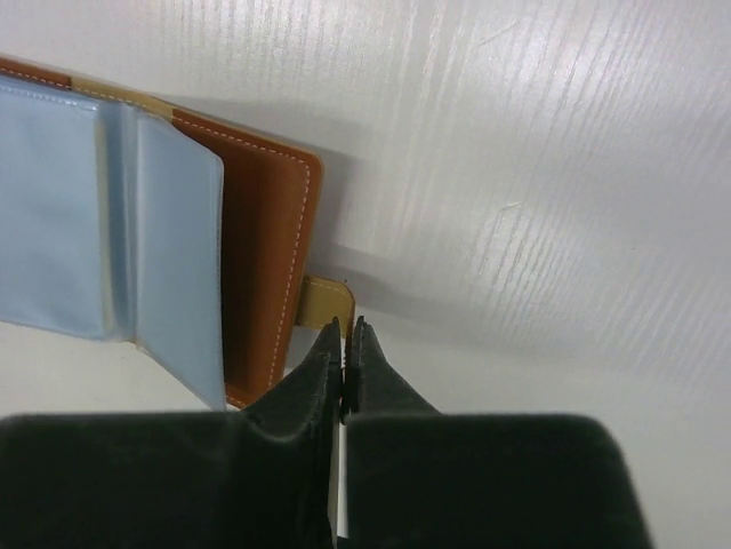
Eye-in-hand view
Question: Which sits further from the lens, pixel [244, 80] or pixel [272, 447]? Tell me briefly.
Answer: I think pixel [244, 80].

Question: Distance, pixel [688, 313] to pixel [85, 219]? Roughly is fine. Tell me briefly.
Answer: Around 227 mm, point to point.

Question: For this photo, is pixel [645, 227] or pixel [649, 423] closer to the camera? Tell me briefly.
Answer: Pixel [645, 227], by the look of it.

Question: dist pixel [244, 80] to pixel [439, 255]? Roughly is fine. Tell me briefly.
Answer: approx 92 mm

